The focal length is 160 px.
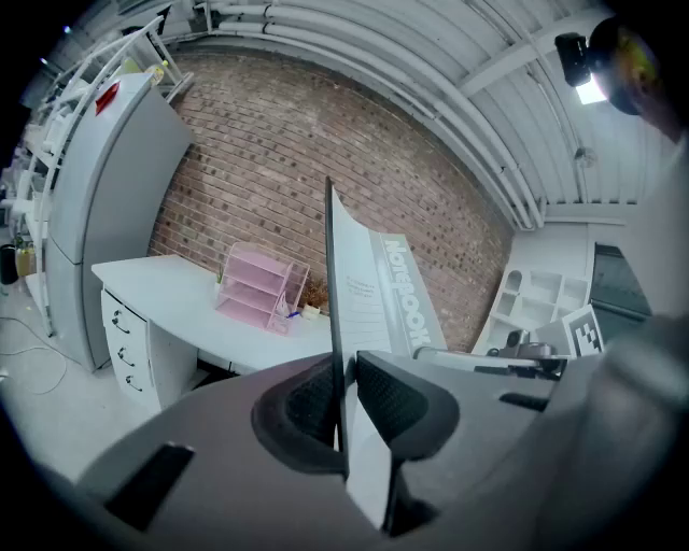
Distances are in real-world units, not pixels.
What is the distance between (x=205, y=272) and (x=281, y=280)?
60.1 centimetres

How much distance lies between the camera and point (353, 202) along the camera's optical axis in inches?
39.06

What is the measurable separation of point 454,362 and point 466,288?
1.759 m

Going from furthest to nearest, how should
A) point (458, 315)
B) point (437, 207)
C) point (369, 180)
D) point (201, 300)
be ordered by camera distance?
point (458, 315) → point (437, 207) → point (369, 180) → point (201, 300)

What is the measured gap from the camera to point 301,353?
0.573 metres

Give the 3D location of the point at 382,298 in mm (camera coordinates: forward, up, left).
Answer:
(149, -23, -35)

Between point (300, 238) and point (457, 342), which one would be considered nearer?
point (300, 238)

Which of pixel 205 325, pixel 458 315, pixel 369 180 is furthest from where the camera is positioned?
pixel 458 315

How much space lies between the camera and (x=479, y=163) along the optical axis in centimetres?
107.1

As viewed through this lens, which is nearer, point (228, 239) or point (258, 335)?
point (258, 335)

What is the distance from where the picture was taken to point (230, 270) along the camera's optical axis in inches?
20.47

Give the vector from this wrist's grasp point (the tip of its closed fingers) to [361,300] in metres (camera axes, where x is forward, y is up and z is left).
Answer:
(0.023, 0.031, -0.005)

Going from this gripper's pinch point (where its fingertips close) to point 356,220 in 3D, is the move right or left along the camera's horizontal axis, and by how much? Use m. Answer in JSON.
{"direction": "right", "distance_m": 0.065}

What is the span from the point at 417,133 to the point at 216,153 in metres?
1.471

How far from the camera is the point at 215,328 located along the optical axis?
45.0 centimetres

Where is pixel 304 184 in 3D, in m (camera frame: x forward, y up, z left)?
(0.893, 0.540, 0.250)

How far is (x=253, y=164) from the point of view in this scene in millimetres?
786

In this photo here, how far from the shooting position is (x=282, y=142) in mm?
804

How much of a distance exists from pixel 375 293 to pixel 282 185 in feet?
3.221

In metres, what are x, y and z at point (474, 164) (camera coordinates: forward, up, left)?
(1.157, 1.075, -1.257)

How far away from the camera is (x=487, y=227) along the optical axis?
139.7 cm

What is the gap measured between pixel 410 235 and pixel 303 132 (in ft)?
3.348

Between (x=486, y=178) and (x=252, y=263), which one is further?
(x=486, y=178)

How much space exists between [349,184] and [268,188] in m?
0.498

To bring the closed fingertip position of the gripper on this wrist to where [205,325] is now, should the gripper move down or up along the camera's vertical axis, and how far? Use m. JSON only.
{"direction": "down", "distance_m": 0.121}

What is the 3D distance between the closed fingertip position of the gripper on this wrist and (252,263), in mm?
557

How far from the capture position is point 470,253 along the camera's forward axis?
4.484 feet
